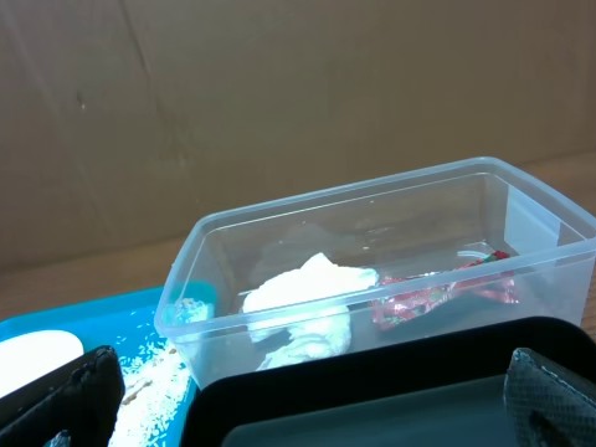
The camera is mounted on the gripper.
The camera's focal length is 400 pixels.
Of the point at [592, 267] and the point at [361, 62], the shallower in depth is the point at [592, 267].
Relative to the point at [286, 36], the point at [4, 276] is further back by 5.6 inches.
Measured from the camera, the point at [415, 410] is 10.9 inches away.
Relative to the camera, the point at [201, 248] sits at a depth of 15.5 inches.
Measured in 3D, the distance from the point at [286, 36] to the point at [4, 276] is 23.0 inches.
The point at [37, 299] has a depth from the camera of 22.3 inches.
